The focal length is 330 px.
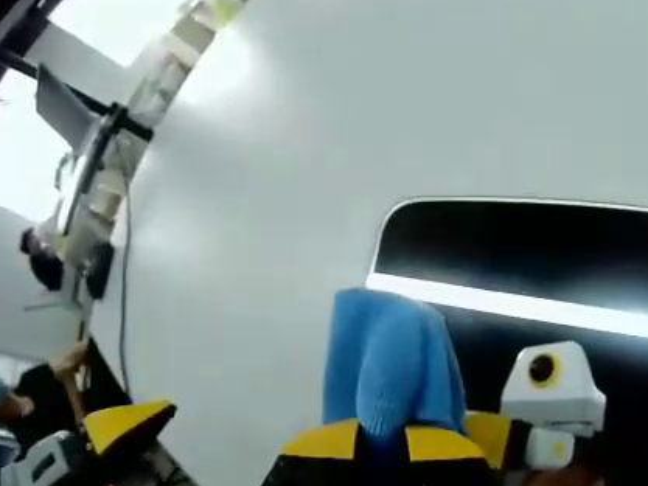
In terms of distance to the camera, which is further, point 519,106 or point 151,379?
point 151,379

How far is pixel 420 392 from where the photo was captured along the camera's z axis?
4.02 inches

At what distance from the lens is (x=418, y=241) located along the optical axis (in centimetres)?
14.8

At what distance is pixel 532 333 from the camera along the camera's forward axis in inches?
4.05

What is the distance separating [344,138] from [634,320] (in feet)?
0.635

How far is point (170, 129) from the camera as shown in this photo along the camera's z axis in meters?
0.510

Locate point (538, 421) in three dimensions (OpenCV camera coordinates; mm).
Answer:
(79, 66, 89)

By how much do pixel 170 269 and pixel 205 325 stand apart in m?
0.101

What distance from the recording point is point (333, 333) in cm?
13.0

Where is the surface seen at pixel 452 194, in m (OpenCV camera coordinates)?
(0.062, -0.024, 0.150)

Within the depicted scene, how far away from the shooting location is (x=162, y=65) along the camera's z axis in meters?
3.752

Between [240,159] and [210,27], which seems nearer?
[240,159]

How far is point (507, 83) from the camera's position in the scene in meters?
0.152

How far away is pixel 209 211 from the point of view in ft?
0.948

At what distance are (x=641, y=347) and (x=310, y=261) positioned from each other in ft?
0.563

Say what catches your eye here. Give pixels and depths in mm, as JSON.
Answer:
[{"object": "blue cleaning cloth", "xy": [387, 362], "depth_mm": 109}]

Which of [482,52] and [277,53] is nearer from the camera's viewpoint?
[482,52]

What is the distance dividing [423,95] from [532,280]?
13.3cm
